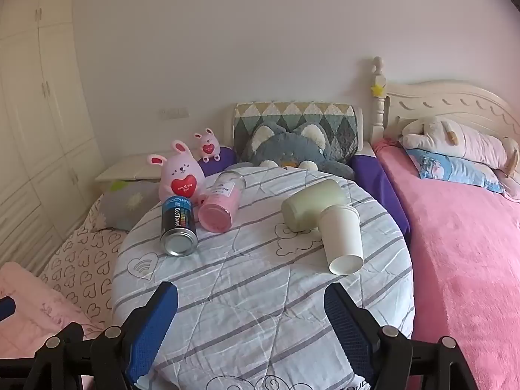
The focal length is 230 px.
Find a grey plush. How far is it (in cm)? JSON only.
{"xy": [284, 148], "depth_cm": 102.7}
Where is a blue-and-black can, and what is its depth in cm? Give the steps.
Pixel: (178, 225)
Opposite edges: (161, 228), (195, 223)
Apparent size = √((195 - 161)² + (228 - 223)²) = 34 px
True size ≈ 5.9 cm
Distance from the camera = focal length · true size / apparent size = 230 · 5.9 / 34 = 39.9 cm
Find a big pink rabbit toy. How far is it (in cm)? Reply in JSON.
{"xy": [182, 176], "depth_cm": 47.7}
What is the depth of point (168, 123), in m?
1.476
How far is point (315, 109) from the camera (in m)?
1.080
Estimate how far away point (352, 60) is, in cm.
92.9
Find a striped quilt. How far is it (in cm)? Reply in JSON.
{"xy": [251, 348], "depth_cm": 25.3}
